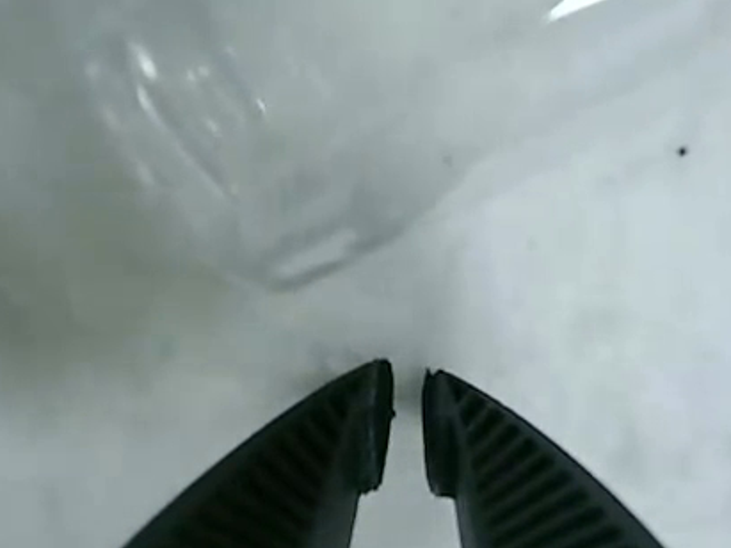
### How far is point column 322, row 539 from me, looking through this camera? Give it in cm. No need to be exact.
Point column 322, row 539 sits about 10 centimeters away.

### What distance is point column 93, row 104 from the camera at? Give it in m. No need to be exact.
0.13 meters, roughly.

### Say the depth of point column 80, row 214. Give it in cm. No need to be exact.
Around 14 centimeters.

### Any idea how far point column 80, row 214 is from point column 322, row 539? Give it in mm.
About 68 millimeters.

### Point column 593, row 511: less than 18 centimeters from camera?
Yes

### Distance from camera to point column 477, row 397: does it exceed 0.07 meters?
Yes

